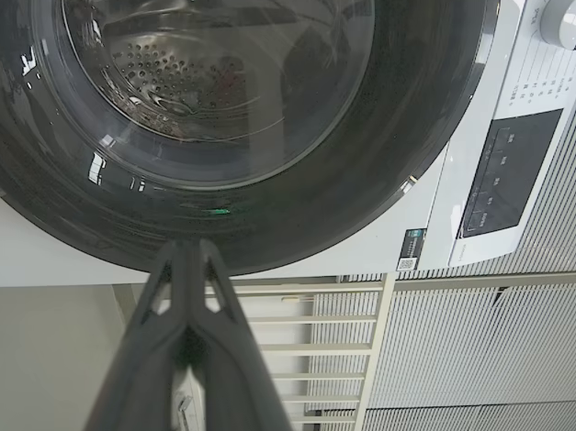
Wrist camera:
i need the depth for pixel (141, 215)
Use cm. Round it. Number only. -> 49
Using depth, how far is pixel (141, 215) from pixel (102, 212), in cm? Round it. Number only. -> 5
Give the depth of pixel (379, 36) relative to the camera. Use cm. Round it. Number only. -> 41
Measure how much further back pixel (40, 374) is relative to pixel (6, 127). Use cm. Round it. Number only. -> 69
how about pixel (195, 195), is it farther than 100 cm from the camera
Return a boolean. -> False
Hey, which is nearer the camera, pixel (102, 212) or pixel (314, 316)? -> pixel (102, 212)
